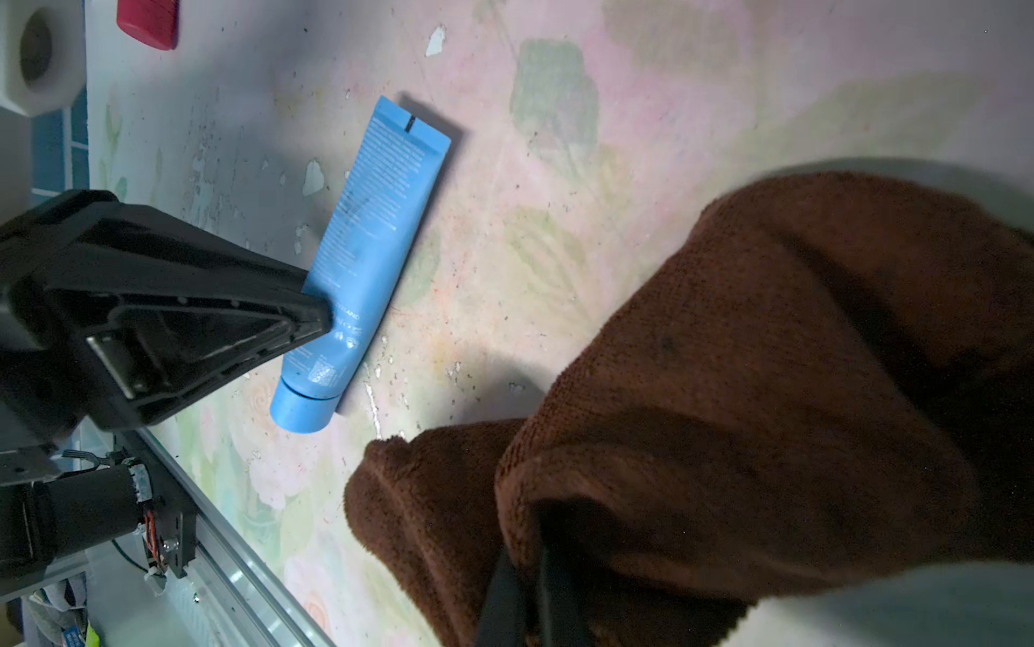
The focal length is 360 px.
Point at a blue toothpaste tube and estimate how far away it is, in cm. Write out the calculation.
Position in the image: (368, 239)
Edges: (291, 431), (416, 119)
Size in the image = sqrt((416 - 291)^2 + (431 - 119)^2) = 336 px
Actual size ≈ 15.1 cm
Depth = focal length * actual size / size in the image = 360 * 15.1 / 336 = 16.2 cm
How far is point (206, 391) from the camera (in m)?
0.15
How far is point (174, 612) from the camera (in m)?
0.36
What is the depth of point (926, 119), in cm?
8.2
